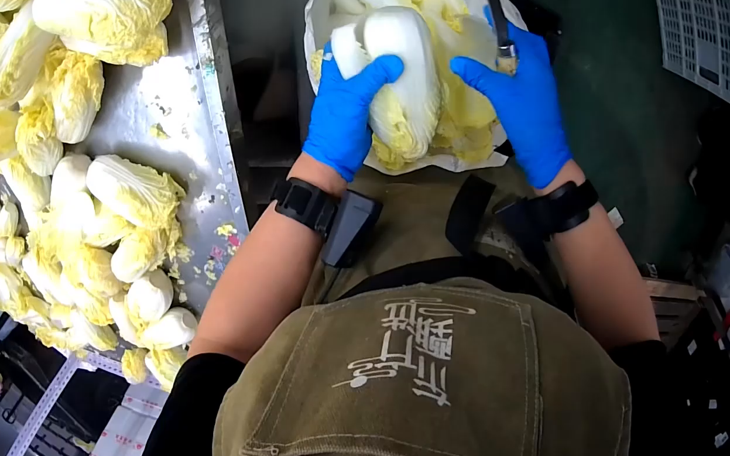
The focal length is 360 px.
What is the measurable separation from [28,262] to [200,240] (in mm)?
489

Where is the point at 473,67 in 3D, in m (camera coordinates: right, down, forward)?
(0.100, -0.139, 0.284)

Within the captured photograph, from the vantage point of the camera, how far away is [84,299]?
56.0cm

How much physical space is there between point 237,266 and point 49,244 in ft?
1.391

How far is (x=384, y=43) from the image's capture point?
0.282m

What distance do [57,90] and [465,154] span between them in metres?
0.587

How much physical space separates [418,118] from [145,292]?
50.2 cm

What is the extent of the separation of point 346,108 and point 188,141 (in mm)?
235

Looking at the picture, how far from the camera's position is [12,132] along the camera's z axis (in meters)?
0.310

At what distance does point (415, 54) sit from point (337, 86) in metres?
0.078

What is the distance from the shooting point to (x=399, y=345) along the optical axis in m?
0.177

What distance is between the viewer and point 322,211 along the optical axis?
32.6cm

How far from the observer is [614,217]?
124.8 cm

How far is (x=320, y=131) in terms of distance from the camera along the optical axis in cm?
31.6

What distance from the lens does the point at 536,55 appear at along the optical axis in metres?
0.282

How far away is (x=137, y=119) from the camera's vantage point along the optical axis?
0.395m

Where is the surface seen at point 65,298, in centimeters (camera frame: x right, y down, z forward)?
(-63.9, 15.2, 56.6)

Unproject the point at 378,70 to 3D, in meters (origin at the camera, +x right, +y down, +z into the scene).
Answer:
(0.016, -0.134, 0.287)
